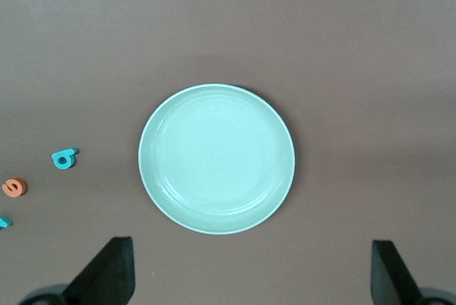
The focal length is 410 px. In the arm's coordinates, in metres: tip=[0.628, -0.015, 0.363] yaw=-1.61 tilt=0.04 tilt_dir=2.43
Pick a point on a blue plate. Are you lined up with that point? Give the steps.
Blue plate: at (215, 149)
Spot straight below the gripper: (278, 106)
Offset right in the image ≈ -0.083 m
Offset up in the image ≈ -0.055 m
Image right, in the arm's axes = (cos(yaw), sin(yaw)) = (cos(-1.61), sin(-1.61)) = (-0.039, -0.999)
Image up, in the arm's axes = (-sin(yaw), cos(yaw)) = (0.999, -0.039)
Move = offset right × image right + offset up × image up = -0.083 × (-0.039, -0.999) + (-0.055) × (0.999, -0.039) = (-0.052, 0.085) m
Goal = tip + move = (0.628, -0.015) + (-0.052, 0.085) = (0.576, 0.070) m
Length of the move = √((-0.052)² + 0.085²) = 0.100 m
Lined up (within 0.02 m)? 0.100 ≥ 0.02, so no
